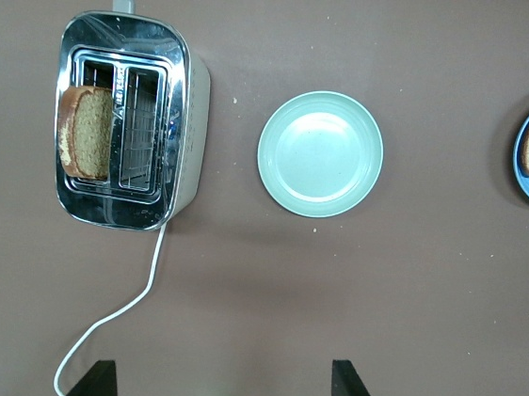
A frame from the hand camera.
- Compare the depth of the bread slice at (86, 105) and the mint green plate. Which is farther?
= mint green plate
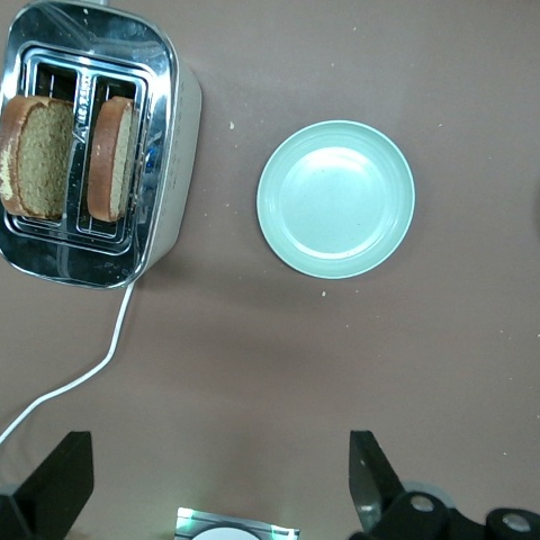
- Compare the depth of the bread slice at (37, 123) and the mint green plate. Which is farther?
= mint green plate
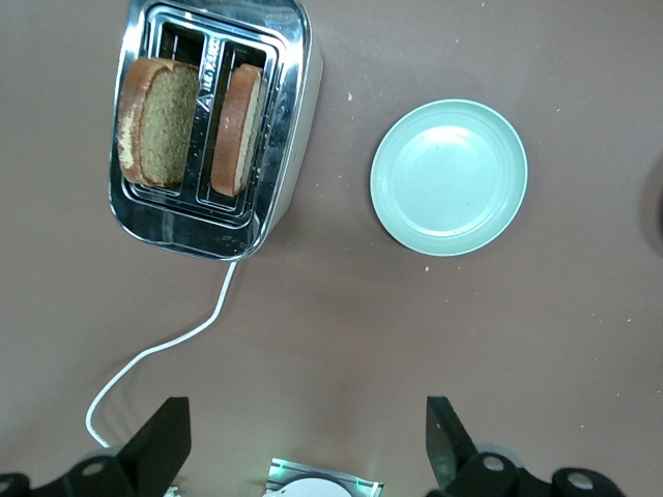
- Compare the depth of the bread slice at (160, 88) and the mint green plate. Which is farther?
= mint green plate
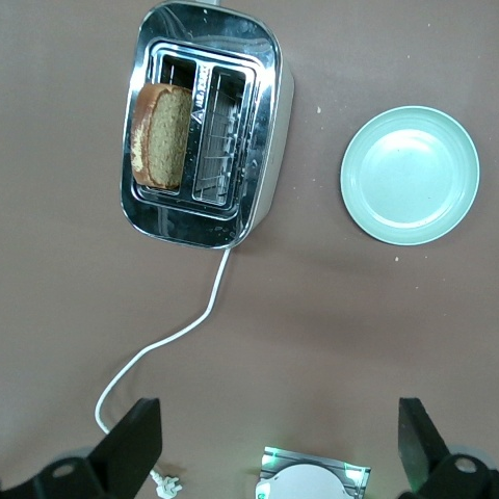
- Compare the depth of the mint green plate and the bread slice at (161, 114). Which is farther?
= mint green plate
